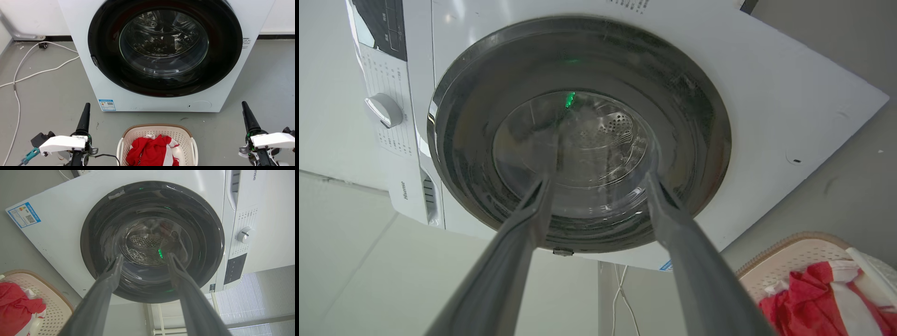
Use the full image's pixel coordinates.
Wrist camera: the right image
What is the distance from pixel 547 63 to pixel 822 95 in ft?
1.43

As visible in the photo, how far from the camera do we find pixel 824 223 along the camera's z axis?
42.7 centimetres

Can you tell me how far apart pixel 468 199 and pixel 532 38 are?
0.32 meters

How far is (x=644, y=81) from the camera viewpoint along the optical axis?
0.29 m

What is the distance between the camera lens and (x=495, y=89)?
31.1cm

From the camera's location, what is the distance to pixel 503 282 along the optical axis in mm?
68

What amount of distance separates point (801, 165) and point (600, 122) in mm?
404

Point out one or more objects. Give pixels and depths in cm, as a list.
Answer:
- basket [794,254]: 35.7 cm

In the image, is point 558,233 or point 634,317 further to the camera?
point 634,317

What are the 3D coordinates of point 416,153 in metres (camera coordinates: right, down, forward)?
(-0.330, -0.022, 0.419)

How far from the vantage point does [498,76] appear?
30.0cm

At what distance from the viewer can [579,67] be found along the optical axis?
28.9cm

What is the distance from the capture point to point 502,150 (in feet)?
1.33

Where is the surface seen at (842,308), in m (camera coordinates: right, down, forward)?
(0.396, 0.230, 0.341)

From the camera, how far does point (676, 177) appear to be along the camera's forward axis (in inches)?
15.82

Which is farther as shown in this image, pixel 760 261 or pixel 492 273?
pixel 760 261

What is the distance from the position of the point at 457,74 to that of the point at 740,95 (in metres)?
0.40

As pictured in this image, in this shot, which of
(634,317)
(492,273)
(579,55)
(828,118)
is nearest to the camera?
(492,273)
